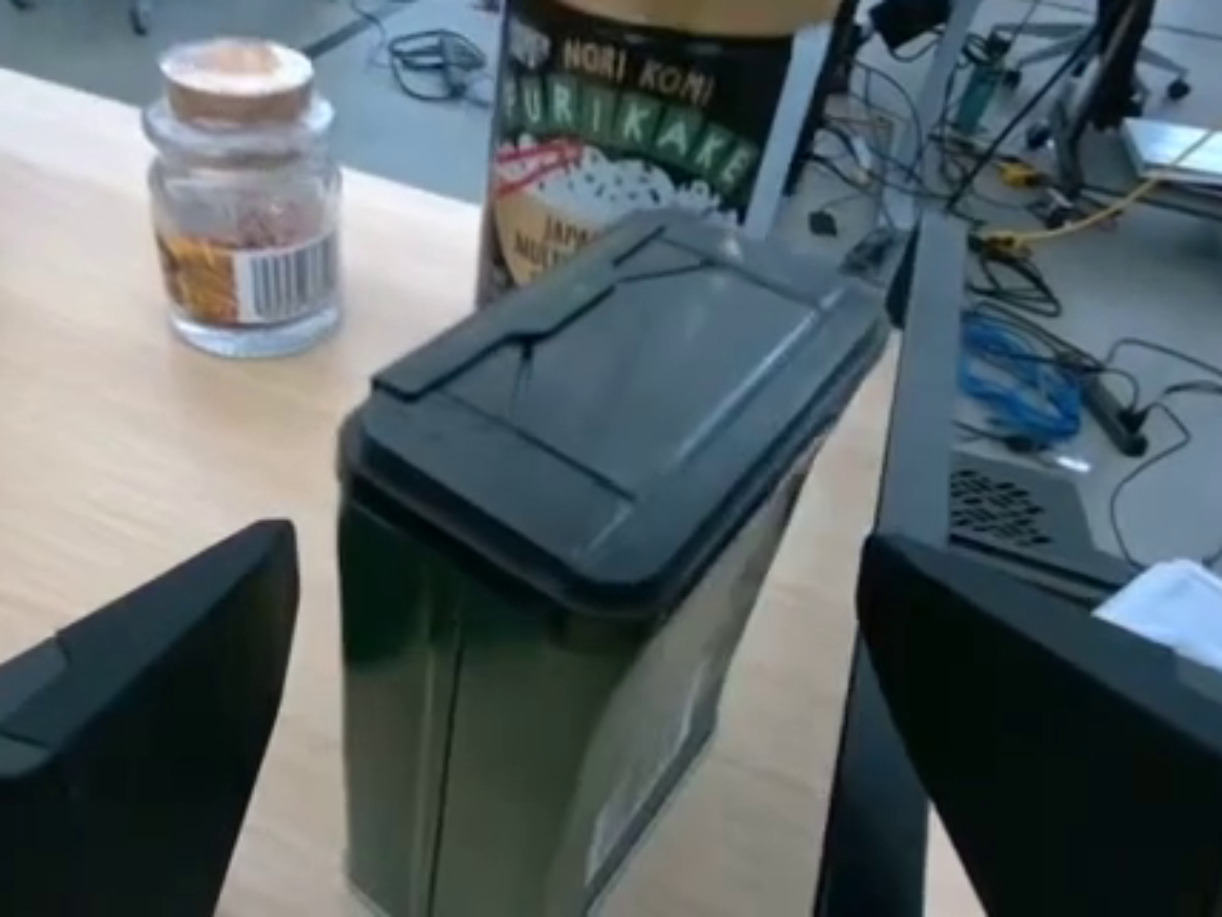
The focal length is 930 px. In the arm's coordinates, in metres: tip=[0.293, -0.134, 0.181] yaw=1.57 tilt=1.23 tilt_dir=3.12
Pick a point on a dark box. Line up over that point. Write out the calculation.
Dark box: pixel (595, 547)
Spot straight below the gripper: (587, 567)
Offset right in the picture ≈ -0.005 m
Offset up in the picture ≈ -0.026 m (measured parallel to the ground, though from here the point appears above the landing spot)
Picture right, in the arm's axes = (cos(yaw), sin(yaw)) = (cos(1.57), sin(1.57)) = (0.001, 1.000)
Picture up, in the arm's axes = (-sin(yaw), cos(yaw)) = (-1.000, 0.001)
Move = offset right × picture right + offset up × picture up = -0.005 × (0.001, 1.000) + (-0.026) × (-1.000, 0.001) = (0.026, -0.005) m
New position = tip + move = (0.293, -0.134) + (0.026, -0.005) = (0.319, -0.139) m
Length of the move = √(0.026² + (-0.005)²) = 0.026 m
Lined up already (within 0.02 m)? 0.026 ≥ 0.02, so no
